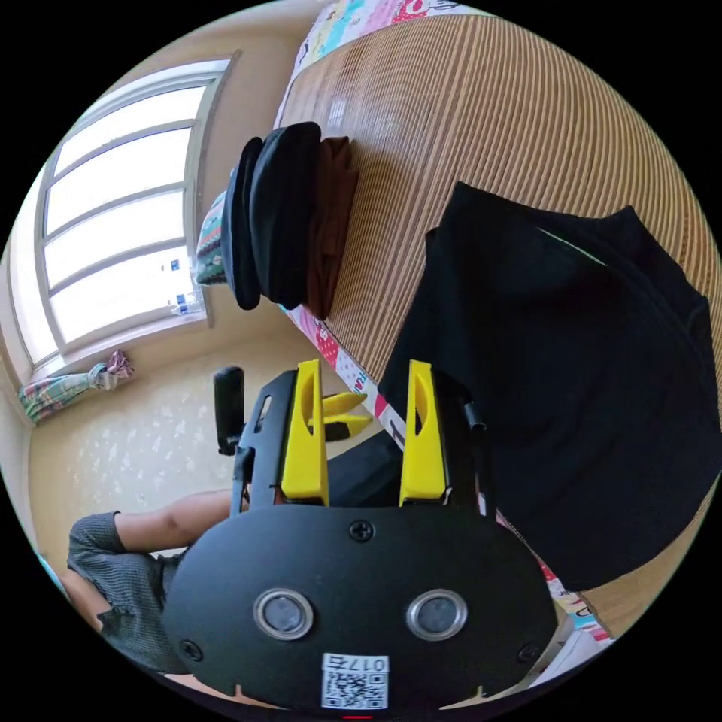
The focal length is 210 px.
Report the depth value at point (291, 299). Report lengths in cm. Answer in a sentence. From the lens, point (291, 299) is about 32.9 cm away.
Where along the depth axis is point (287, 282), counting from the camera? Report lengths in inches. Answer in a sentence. The z-distance from the camera to point (287, 282) is 11.7 in.
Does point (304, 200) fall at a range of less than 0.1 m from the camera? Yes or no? No
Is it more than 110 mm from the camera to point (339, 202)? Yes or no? Yes
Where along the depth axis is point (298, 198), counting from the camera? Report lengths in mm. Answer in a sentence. The z-distance from the camera to point (298, 198) is 215 mm.
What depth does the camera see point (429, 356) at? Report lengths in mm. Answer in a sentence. From the lens, point (429, 356) is about 194 mm away.
